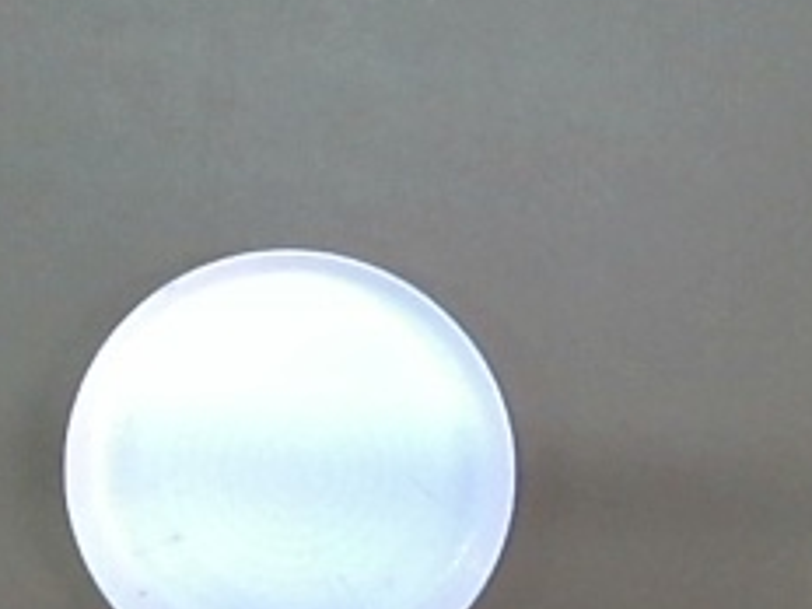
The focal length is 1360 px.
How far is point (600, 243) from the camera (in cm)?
55.6
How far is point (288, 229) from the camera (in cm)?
55.4
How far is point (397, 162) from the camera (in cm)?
55.0
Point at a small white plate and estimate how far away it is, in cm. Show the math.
Pixel: (288, 432)
Opposite edges: (68, 472), (512, 472)
Apparent span = 512 - 68 = 444 px
True span ≈ 18.2 cm
Depth = focal length × true span / apparent span = 1360 × 18.2 / 444 = 55.7 cm
